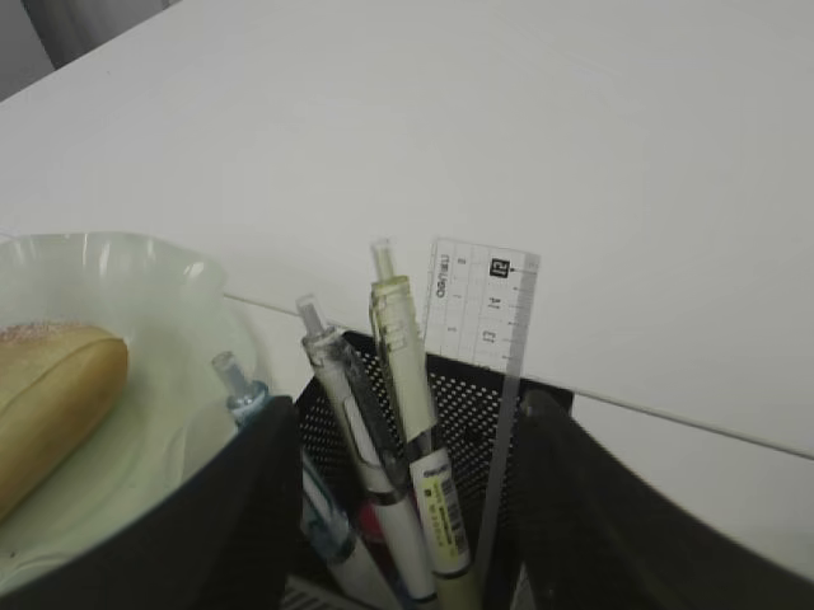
The z-distance from the camera to the pen holder seen at [467, 390] is 7.5 in.
Measured against the claw, the pen holder seen at [467, 390] lies right.
